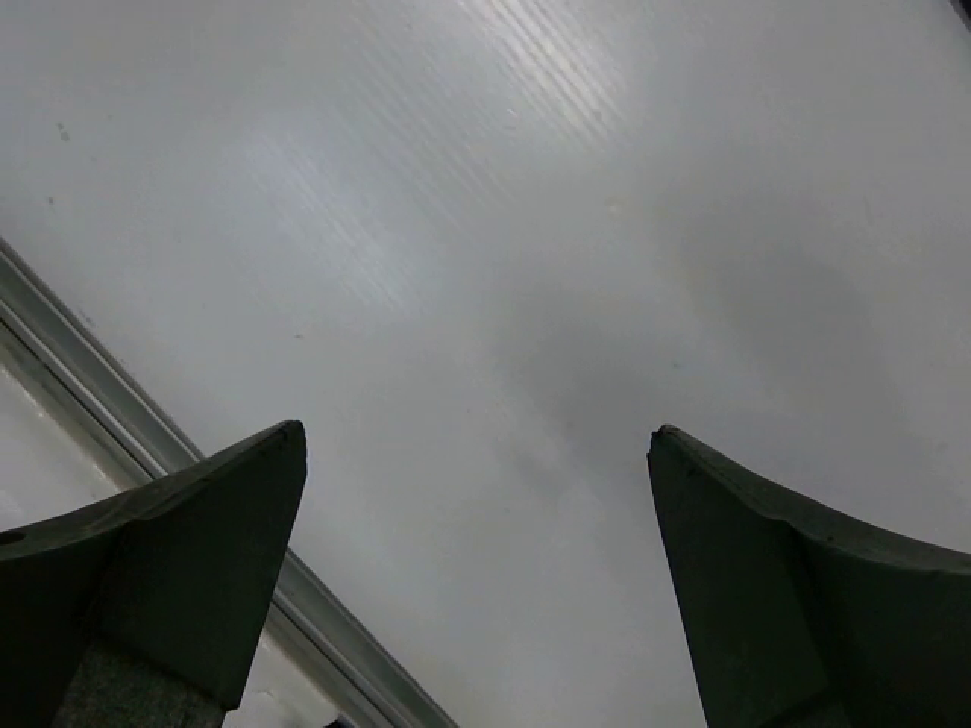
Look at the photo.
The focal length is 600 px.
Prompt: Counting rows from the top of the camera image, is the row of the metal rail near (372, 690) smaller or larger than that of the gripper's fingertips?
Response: larger

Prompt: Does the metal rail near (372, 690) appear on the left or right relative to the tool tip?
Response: left

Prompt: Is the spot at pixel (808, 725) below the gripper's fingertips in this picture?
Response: yes

